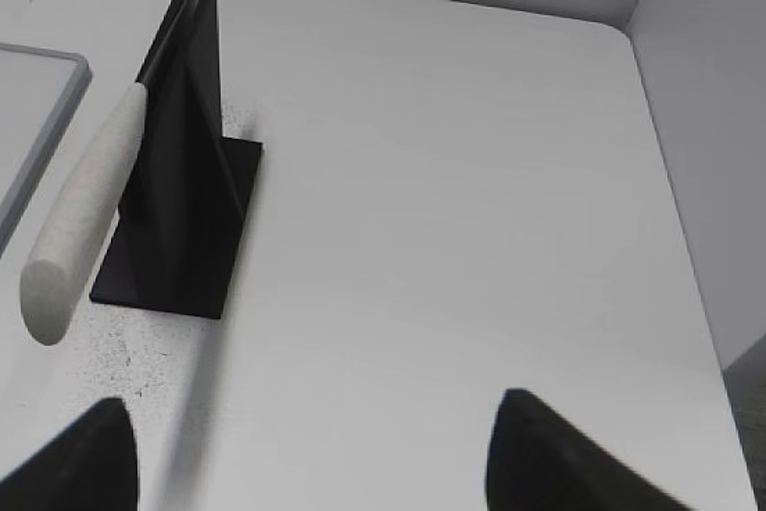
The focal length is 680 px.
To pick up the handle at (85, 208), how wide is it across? 0.9 inches
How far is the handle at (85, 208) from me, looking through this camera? 10.1 inches
